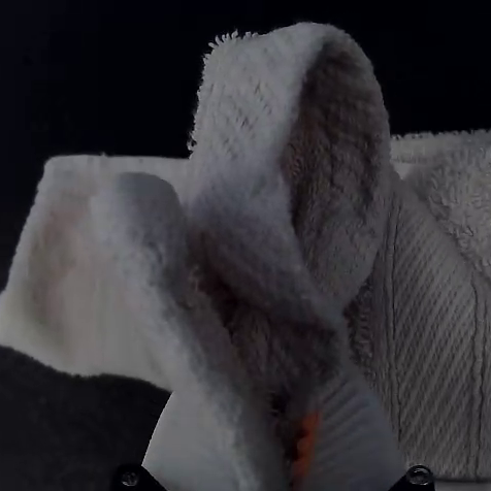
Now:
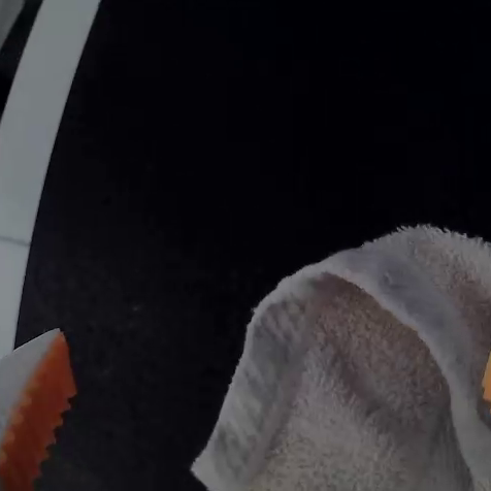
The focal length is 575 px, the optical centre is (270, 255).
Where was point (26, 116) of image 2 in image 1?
out of view
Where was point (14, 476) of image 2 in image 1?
on the gripper
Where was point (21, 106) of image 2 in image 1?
out of view
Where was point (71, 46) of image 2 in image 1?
out of view
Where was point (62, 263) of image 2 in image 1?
out of view
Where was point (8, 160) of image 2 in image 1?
out of view
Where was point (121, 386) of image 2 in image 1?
out of view
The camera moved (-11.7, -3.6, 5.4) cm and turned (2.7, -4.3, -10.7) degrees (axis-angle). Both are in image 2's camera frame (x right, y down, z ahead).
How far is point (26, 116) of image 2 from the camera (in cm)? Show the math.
Same point in image 1: out of view, so can't triangulate
Estimated depth ≈ 51.3 cm
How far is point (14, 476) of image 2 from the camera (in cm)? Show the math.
Same point in image 1: it moves with the camera, so can't triangulate
Estimated depth ≈ 7.2 cm
